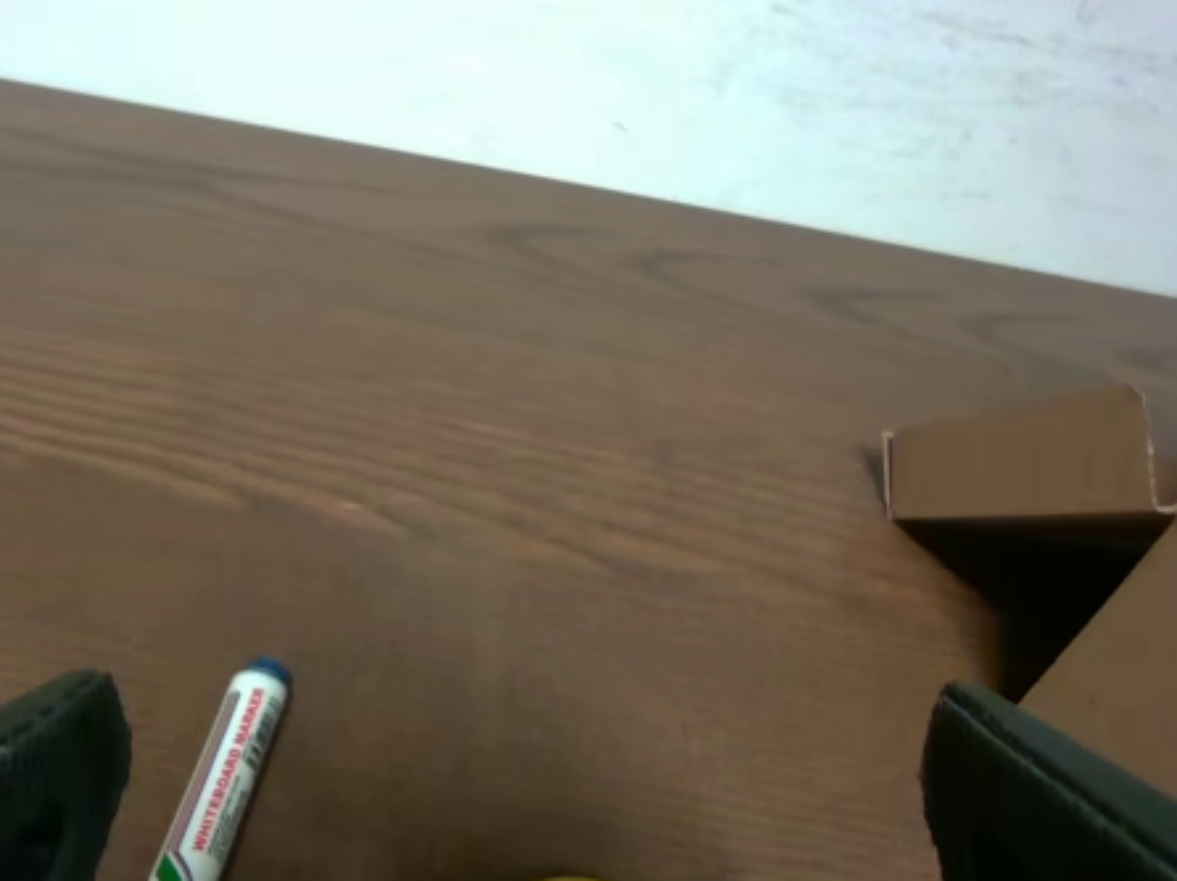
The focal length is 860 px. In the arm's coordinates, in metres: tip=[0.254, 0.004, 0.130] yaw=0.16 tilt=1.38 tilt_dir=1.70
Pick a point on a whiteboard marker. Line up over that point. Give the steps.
Whiteboard marker: at (252, 710)
Where the gripper would land: below the picture
Error right in the picture ≈ -0.053 m
Error up in the picture ≈ 0.080 m
Picture right, in the arm's axes = (cos(yaw), sin(yaw)) = (cos(0.16), sin(0.16)) = (0.987, 0.159)
Picture up, in the arm's axes = (-sin(yaw), cos(yaw)) = (-0.159, 0.987)
Move = error right × picture right + error up × picture up = -0.053 × (0.987, 0.159) + 0.080 × (-0.159, 0.987) = (-0.065, 0.071) m
Target = tip + move = (0.254, 0.004) + (-0.065, 0.071) = (0.189, 0.075) m
Distance to move = √((-0.065)² + 0.071²) = 0.096 m
Lined up already (within 0.02 m)? 0.096 ≥ 0.02, so no
